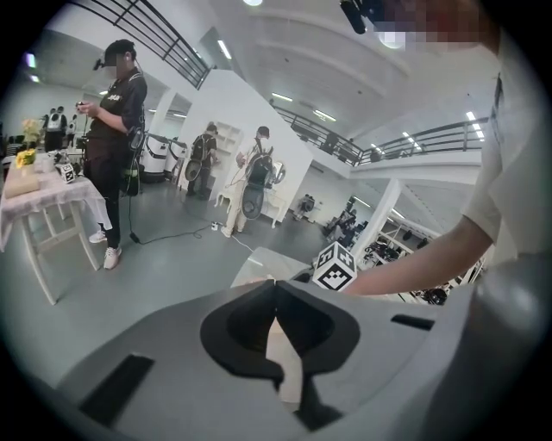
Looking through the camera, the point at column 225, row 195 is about 2.763 meters away.
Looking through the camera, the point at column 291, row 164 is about 3.253 meters away.
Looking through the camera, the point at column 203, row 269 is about 1.286 meters away.
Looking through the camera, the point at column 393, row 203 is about 2.310 meters away.
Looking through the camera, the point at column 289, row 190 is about 3.453 meters away.
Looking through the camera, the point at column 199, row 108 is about 2.697 meters away.
